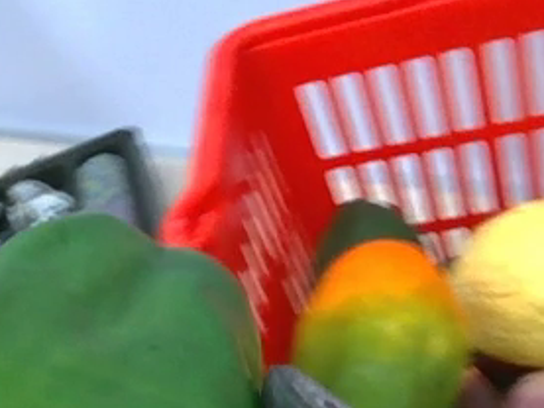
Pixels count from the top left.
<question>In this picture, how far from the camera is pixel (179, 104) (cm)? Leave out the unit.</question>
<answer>79</answer>
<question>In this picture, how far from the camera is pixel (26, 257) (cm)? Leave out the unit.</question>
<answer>13</answer>
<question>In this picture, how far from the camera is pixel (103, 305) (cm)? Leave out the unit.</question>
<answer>13</answer>
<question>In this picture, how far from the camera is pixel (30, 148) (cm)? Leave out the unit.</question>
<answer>88</answer>
